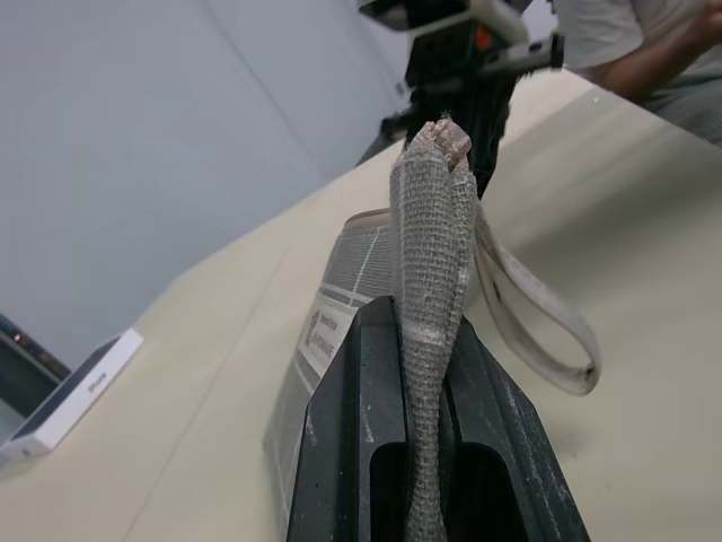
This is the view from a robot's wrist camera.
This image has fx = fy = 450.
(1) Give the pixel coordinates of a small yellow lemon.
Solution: No small yellow lemon in view, so I can't say.
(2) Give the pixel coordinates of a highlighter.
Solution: No highlighter in view, so I can't say.
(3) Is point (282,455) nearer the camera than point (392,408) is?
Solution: no
